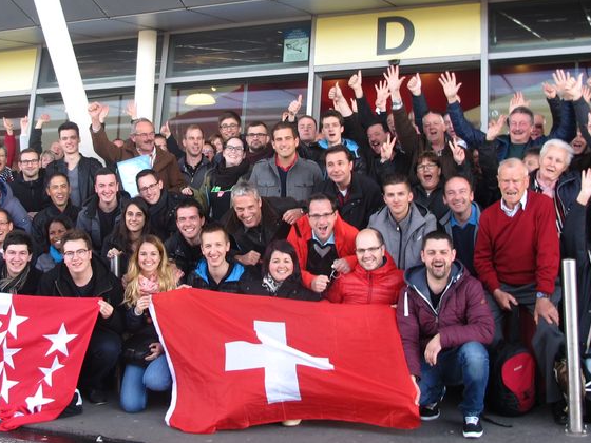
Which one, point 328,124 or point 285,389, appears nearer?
point 285,389

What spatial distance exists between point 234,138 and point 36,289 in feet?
7.57

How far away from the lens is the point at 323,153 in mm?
7471

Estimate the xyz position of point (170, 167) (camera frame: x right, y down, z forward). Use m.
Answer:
(-1.27, -0.55, 7.74)

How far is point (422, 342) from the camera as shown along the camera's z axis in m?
5.36

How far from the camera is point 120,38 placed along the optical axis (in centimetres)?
1193

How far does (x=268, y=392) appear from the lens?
525cm

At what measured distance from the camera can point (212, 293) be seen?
5552 mm

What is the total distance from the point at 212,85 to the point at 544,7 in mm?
4665

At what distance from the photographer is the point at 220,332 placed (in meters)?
5.43

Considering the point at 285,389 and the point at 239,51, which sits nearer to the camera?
the point at 285,389

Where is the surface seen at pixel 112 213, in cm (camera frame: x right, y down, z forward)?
(-163, -7, 676)

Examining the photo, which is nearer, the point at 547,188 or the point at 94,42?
the point at 547,188

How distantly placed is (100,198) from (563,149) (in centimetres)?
383

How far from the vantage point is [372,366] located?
5.20 m

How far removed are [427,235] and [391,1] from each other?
17.9 ft

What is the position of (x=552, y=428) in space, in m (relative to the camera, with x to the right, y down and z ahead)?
(1.60, 1.29, 5.07)

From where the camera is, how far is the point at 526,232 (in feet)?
17.9

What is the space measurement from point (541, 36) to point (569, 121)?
10.1 feet

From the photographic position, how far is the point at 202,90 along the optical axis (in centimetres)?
1144

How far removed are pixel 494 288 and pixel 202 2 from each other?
643cm

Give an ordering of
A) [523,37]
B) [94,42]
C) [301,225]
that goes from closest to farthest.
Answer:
[301,225] → [523,37] → [94,42]

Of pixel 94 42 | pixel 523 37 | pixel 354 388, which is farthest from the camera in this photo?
pixel 94 42
